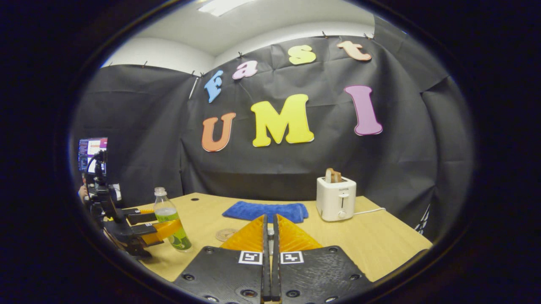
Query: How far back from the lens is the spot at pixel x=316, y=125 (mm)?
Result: Roughly 639 mm.
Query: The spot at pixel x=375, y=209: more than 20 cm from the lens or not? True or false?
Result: true
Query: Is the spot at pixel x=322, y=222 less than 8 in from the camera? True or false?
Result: false
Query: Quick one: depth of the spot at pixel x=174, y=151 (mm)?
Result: It's about 932 mm away.
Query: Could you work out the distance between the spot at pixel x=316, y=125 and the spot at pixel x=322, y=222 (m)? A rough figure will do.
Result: Roughly 0.50 m.
